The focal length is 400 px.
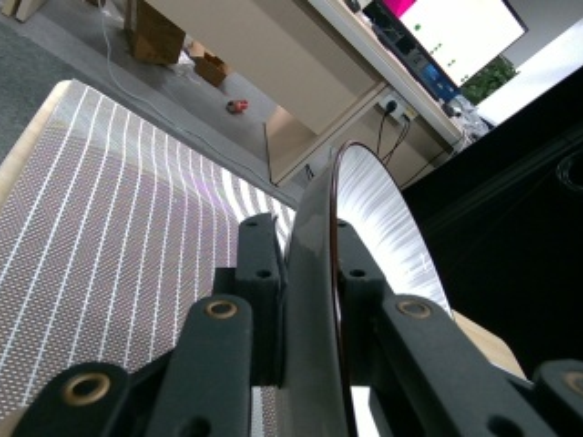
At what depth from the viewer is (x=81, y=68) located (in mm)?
1369

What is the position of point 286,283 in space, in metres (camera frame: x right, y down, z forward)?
(-0.001, 0.014, 0.088)

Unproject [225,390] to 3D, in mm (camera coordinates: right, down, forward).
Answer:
(-9, 23, 52)

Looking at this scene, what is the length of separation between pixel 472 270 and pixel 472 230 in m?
0.156

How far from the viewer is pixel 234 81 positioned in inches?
91.21

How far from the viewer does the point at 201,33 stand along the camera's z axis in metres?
1.387

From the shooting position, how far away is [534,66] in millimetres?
3203

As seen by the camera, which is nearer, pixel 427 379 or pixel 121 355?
pixel 427 379

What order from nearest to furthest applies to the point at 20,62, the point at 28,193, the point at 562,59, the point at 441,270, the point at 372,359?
the point at 372,359
the point at 28,193
the point at 20,62
the point at 441,270
the point at 562,59

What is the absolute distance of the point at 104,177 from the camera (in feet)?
0.796

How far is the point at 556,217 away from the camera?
54.56 inches

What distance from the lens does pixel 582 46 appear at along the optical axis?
9.747 feet

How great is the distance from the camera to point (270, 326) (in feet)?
0.266

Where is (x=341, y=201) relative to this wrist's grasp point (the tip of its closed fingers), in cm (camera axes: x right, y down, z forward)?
(2.1, -1.5, 5.8)

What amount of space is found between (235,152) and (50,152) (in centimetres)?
165.0

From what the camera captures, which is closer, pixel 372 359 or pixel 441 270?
pixel 372 359

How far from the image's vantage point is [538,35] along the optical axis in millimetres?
3386

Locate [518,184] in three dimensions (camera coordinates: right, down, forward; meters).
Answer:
(0.797, -0.119, 1.456)

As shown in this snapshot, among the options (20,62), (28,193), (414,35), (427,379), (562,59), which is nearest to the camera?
(427,379)

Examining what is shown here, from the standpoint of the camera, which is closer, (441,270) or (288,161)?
(441,270)

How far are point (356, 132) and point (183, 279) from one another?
1.595 meters

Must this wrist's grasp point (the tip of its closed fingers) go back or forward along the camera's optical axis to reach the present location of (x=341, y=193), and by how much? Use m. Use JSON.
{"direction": "forward", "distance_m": 0.057}

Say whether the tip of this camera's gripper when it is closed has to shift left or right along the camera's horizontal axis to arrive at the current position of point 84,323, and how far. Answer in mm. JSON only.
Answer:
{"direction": "left", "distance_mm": 99}

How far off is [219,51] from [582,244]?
4.527ft

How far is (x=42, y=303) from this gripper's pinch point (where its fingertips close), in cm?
13.2

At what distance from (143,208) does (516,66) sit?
3.997 metres

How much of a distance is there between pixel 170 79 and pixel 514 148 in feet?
4.755
